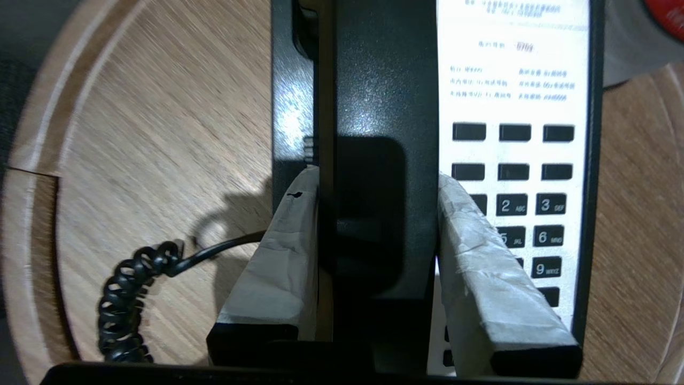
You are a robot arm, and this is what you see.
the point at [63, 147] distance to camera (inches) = 7
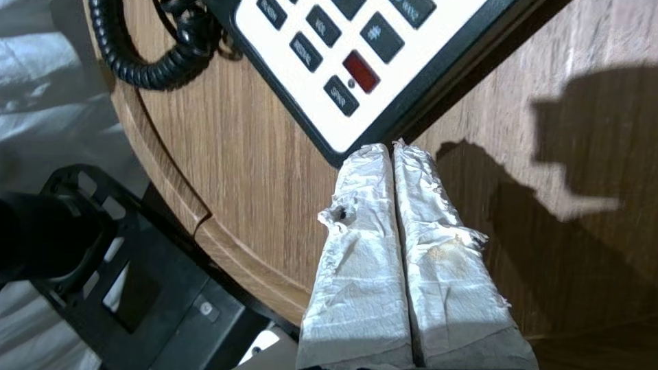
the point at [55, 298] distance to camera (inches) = 19
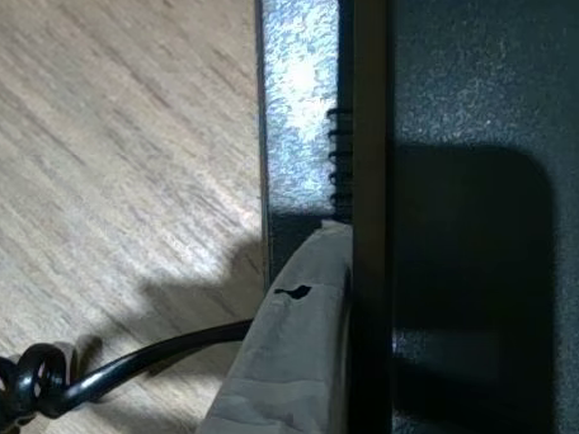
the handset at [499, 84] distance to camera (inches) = 4
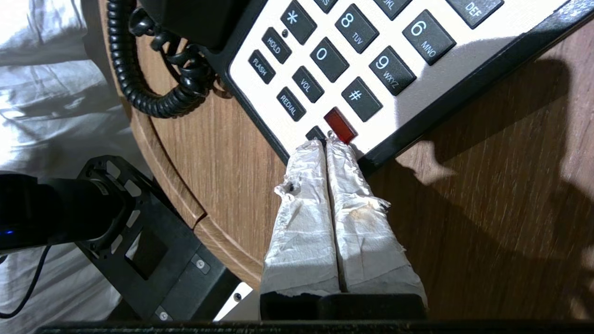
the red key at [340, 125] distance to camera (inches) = 5
